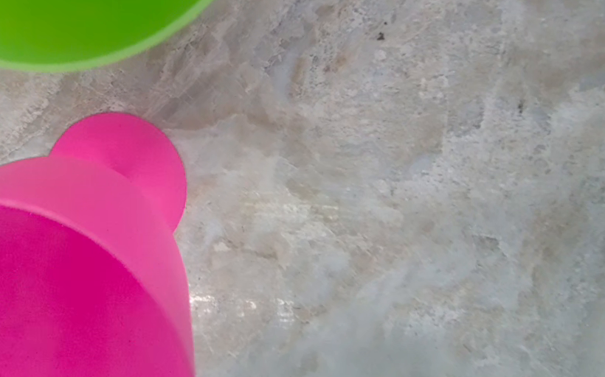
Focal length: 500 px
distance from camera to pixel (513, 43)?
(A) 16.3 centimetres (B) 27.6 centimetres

B

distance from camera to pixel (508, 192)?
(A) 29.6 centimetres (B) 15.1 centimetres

A

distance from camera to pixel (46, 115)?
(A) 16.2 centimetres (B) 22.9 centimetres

B

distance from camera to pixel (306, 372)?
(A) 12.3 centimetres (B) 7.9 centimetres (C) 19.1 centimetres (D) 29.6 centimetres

D

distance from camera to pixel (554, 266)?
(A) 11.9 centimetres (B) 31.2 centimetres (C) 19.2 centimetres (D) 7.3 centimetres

B

